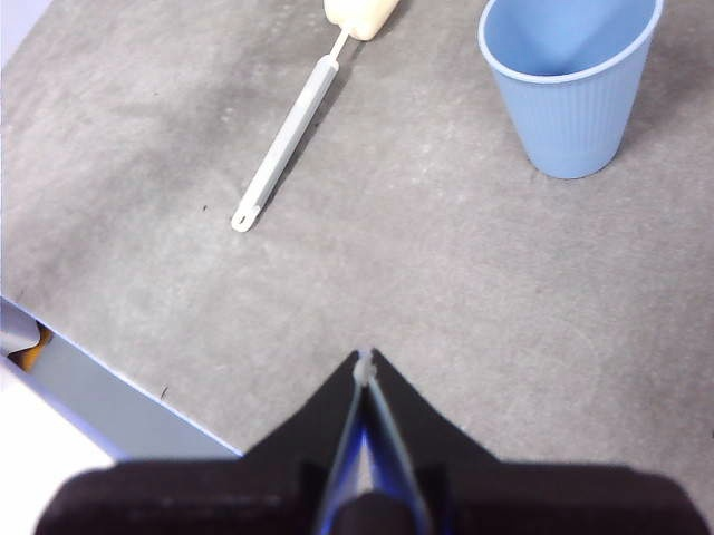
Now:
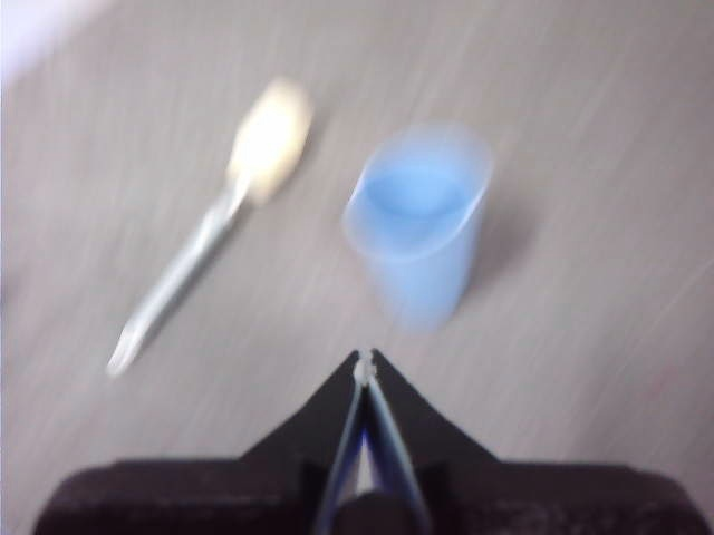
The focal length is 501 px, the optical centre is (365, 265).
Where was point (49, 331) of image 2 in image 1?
[174, 196]
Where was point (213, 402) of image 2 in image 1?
[339, 261]
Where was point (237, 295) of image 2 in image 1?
[351, 147]
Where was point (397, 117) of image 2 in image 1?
out of view
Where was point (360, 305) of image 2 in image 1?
[495, 148]
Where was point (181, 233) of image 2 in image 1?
[285, 82]
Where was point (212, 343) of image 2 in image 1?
[331, 201]
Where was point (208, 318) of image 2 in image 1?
[323, 174]
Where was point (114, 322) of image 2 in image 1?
[232, 184]
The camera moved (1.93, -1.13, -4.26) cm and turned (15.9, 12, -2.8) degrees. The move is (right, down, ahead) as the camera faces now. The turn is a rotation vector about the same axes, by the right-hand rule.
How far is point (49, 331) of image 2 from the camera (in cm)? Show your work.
Same point in image 1: (174, 196)
Lens distortion: small
With the camera's turn undone = (174, 196) rotated by (-15.9, -12, 2.8) degrees = (42, 323)
Disparity in y = 323 - 331 = -8 px, too small to triangulate
Depth by eye ~ 45.7 cm
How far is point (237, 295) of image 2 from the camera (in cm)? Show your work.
Same point in image 1: (351, 147)
Lens distortion: small
With the camera's turn undone = (351, 147) rotated by (-15.9, -12, 2.8) degrees = (247, 284)
Disparity in y = 284 - 295 = -11 px
Pixels from centre = 284 - 265 = 19 px
Depth = (focal length * move down - pixels from centre * move ahead) / disparity = (501 * (-1.13) - 19 * (-4.26)) / (-11) = (-566.13 - (-80.94)) / (-11) = -485.19 / (-11) = 44.1 cm
